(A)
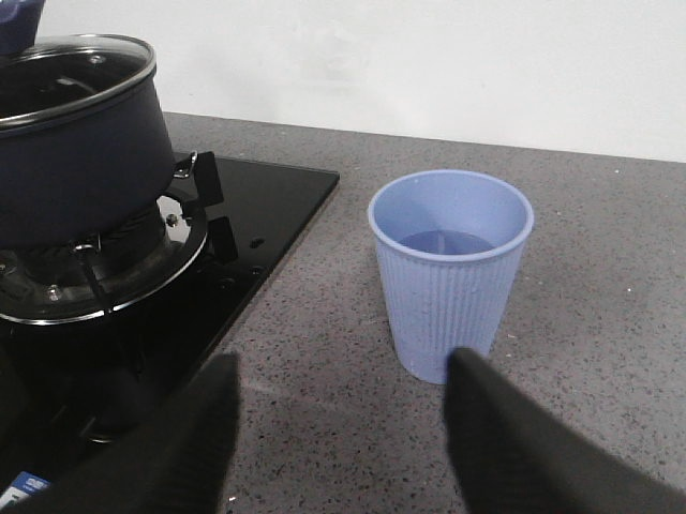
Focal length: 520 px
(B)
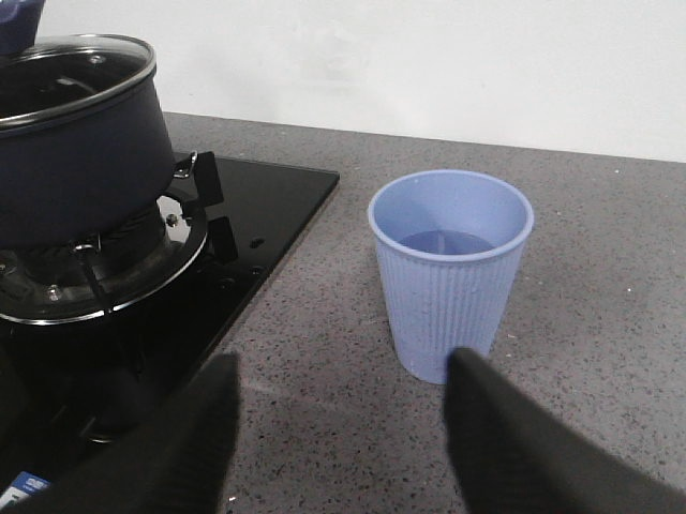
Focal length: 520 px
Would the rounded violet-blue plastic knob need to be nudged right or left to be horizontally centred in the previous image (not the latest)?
right
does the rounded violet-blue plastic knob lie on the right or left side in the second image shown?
left
